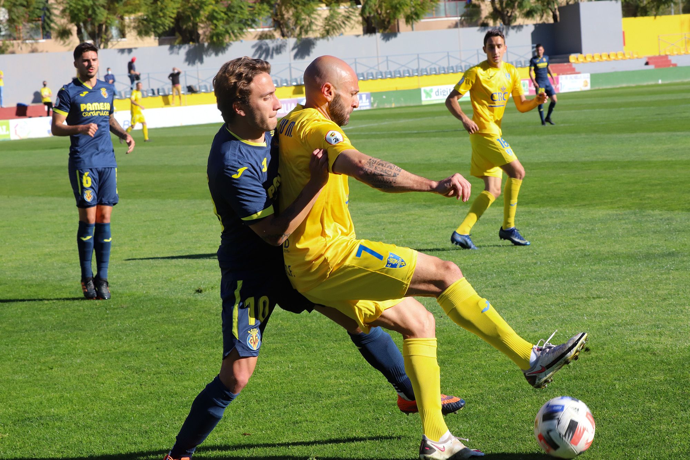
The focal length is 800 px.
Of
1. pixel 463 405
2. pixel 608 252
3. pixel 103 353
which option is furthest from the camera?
pixel 608 252

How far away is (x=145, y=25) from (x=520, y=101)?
46.5m

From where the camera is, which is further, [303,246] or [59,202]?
[59,202]

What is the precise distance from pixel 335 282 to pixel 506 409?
1261 millimetres

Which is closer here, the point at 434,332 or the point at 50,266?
the point at 434,332

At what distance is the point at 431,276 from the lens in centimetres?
344

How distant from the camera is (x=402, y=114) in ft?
111

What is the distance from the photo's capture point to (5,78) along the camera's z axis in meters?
45.2

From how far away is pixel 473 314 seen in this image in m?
3.47

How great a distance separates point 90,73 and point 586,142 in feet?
42.7

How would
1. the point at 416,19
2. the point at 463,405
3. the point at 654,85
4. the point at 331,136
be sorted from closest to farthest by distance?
the point at 331,136
the point at 463,405
the point at 654,85
the point at 416,19

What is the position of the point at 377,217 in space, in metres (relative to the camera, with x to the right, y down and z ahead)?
(0.44, -0.17, 10.88)

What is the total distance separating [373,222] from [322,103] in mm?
6977

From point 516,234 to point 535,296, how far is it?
222 cm

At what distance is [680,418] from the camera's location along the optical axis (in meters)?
3.73

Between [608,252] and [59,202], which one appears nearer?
[608,252]

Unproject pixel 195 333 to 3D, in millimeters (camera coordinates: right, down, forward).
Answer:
(-1119, 775, 5949)

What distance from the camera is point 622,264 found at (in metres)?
7.03

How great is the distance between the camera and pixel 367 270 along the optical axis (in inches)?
134

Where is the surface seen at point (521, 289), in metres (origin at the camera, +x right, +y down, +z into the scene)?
(1.44, 0.48, 6.53)

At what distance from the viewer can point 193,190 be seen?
49.2ft

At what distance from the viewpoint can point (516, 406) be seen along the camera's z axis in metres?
4.10

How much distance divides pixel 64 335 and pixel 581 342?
164 inches
